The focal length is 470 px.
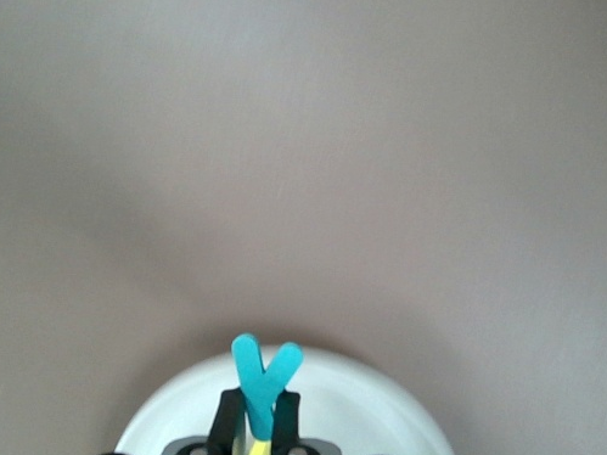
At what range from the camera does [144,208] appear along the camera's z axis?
26.1 centimetres

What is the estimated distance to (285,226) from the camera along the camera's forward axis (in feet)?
0.855

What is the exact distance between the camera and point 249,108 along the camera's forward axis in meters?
0.256

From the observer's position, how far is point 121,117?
25.8 centimetres

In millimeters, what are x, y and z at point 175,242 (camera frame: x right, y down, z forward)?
(-72, 9, 262)

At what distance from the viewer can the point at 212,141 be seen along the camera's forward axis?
0.258 m

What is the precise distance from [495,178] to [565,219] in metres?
0.044

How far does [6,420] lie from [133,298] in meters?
0.112

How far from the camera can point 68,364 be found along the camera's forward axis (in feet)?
0.883

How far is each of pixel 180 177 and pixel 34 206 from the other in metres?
0.086

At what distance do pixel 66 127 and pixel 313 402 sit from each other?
0.675 feet

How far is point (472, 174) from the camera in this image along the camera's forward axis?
256mm

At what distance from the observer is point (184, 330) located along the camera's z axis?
26.6cm

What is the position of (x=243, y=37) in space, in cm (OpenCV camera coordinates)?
(-3.2, -10.1, 25.3)

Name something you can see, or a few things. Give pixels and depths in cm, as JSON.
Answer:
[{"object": "beige plate", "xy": [388, 419], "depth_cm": 25.5}]
